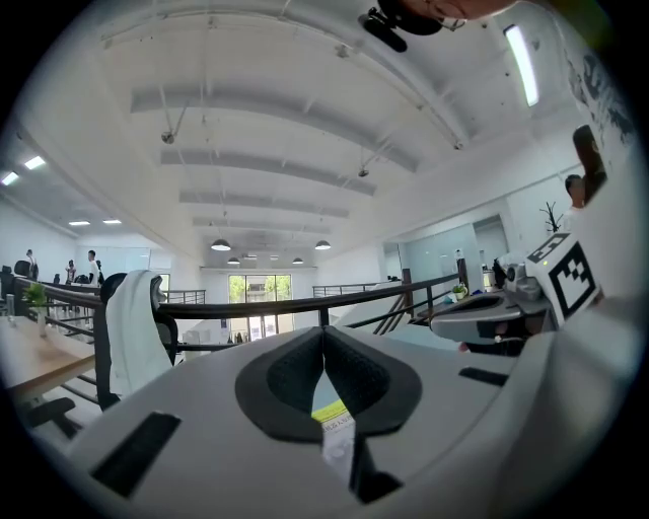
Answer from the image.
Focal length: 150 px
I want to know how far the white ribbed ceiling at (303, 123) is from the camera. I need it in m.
1.959

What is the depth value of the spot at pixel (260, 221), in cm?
533.8

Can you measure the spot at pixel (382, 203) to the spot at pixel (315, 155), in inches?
97.3

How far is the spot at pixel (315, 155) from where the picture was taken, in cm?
300.6

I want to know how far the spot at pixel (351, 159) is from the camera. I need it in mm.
3166

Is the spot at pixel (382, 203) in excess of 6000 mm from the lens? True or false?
False.

